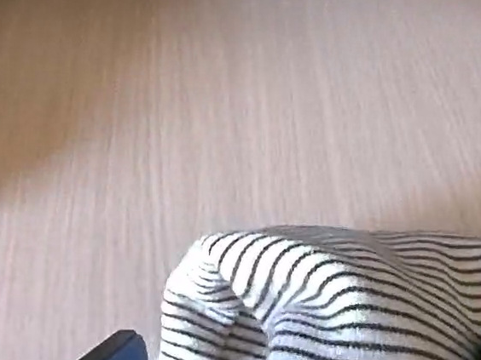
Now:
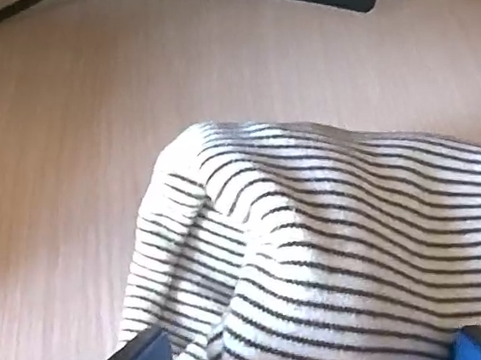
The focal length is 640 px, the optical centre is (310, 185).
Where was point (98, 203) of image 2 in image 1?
[148, 97]
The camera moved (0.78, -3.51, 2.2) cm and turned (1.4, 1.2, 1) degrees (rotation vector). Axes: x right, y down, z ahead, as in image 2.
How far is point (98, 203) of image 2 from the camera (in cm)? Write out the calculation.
Same point in image 1: (148, 97)
Lens distortion: too large to triangulate
Depth ≈ 22.7 cm
